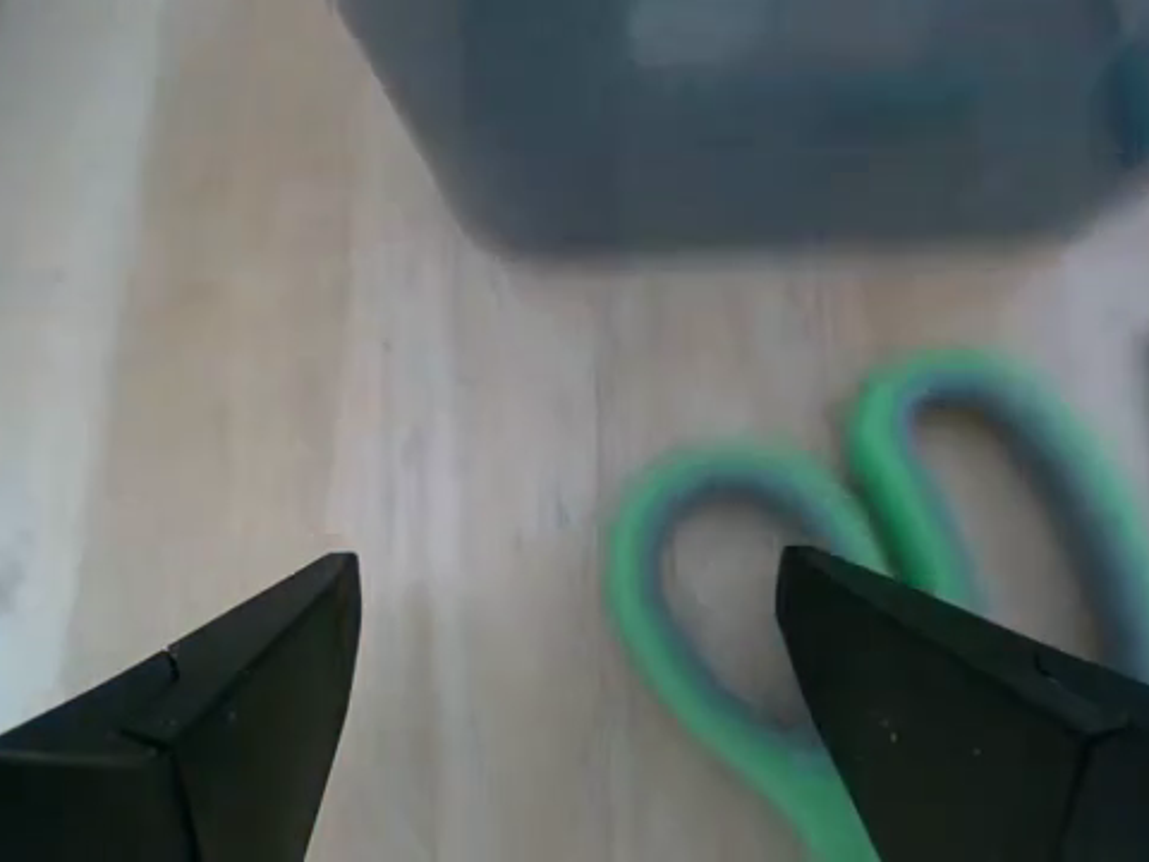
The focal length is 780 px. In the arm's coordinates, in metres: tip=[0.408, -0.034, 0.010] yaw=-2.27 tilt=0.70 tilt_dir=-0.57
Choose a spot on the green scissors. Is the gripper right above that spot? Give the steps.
Green scissors: at (623, 563)
Spot straight below the gripper: (567, 594)
Gap right in the picture: about 0.010 m
Gap up in the picture: about 0.004 m
Picture right, in the arm's axes = (cos(yaw), sin(yaw)) = (cos(-2.27), sin(-2.27)) = (-0.644, -0.765)
Picture up, in the arm's axes = (-sin(yaw), cos(yaw)) = (0.765, -0.644)
Move = gap right * picture right + gap up * picture up = 0.010 * (-0.644, -0.765) + 0.004 * (0.765, -0.644) = (-0.003, -0.010) m
Target = tip + move = (0.408, -0.034) + (-0.003, -0.010) = (0.405, -0.044) m
Length of the move = sqrt((-0.003)^2 + (-0.010)^2) = 0.010 m
Lined up (within 0.02 m)? 0.010 < 0.02, so yes
